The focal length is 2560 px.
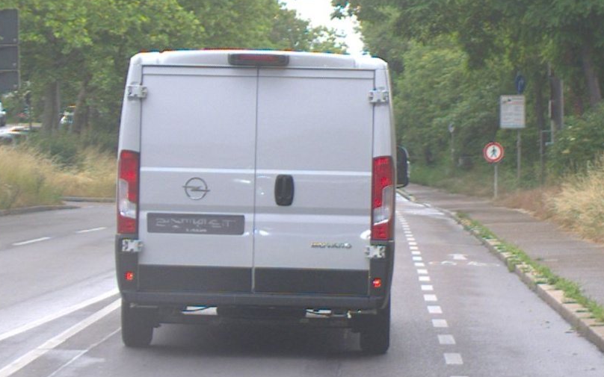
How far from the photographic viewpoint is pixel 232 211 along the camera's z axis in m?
18.0

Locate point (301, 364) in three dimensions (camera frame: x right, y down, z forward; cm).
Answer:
(0, 119, 1738)

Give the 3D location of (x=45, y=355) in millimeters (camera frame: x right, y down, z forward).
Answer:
(-1762, 1141, 17508)

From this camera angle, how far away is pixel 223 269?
1795 centimetres

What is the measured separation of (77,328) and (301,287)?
288cm

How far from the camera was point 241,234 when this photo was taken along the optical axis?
1800cm

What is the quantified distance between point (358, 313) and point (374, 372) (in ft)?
3.33

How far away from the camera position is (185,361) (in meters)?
17.6

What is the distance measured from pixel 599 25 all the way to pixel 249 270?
135 feet

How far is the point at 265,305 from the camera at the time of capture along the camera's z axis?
59.2 ft

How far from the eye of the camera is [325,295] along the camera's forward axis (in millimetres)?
17921

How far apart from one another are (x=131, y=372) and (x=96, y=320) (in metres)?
4.57

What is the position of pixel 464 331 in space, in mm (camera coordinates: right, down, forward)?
(1303, 1149, 20730)

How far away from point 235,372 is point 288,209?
169 cm

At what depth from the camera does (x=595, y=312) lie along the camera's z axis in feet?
74.6

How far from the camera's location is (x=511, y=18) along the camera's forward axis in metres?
65.3

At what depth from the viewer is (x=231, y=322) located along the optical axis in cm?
1881
